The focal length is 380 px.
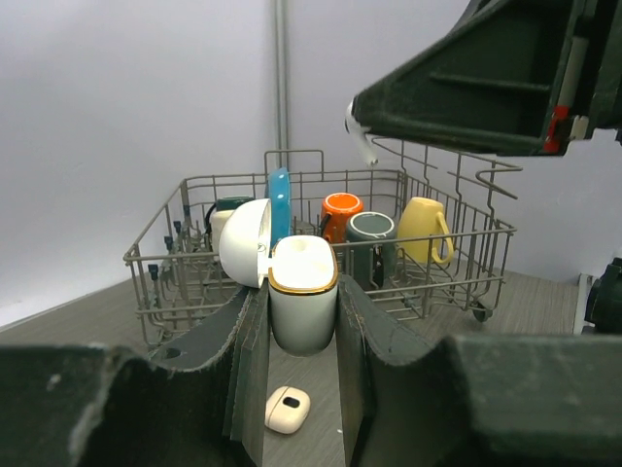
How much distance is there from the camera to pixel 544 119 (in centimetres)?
15.4

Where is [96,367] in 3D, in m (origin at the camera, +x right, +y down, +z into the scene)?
(-0.019, 0.011, 0.033)

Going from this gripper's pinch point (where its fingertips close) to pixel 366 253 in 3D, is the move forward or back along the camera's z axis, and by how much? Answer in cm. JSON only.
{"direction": "forward", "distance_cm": 44.1}

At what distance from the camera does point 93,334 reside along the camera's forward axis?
559 millimetres

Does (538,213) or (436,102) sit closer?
(436,102)

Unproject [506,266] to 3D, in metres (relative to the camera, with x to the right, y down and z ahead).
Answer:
(0.401, 0.062, 0.782)

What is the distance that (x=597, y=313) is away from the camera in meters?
0.426

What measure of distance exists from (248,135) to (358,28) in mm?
350

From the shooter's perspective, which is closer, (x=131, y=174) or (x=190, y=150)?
(x=131, y=174)

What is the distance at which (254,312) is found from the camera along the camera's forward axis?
102 millimetres

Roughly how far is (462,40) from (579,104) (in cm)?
5.6

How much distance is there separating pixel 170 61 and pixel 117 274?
430mm

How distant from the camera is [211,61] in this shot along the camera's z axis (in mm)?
813

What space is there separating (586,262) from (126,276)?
0.885 m

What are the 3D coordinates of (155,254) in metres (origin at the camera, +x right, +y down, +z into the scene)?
(-0.331, 0.039, 0.802)

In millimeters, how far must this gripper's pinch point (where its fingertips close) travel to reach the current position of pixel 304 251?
17

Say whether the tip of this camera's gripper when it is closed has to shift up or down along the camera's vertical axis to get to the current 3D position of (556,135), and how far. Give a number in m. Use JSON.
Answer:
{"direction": "up", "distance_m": 0.062}

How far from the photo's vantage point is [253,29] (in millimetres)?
884

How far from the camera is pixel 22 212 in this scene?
1.969ft

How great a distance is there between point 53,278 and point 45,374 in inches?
29.85

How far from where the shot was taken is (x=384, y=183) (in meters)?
0.900

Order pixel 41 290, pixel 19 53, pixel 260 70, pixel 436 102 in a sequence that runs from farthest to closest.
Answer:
pixel 260 70 → pixel 41 290 → pixel 19 53 → pixel 436 102

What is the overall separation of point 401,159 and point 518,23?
70.2 cm

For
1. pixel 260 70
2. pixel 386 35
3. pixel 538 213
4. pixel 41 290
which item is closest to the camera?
pixel 41 290

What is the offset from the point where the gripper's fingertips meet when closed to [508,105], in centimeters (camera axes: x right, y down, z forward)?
(8.8, -7.4, 1.4)

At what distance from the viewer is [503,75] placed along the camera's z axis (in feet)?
0.527

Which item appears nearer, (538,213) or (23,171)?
(23,171)
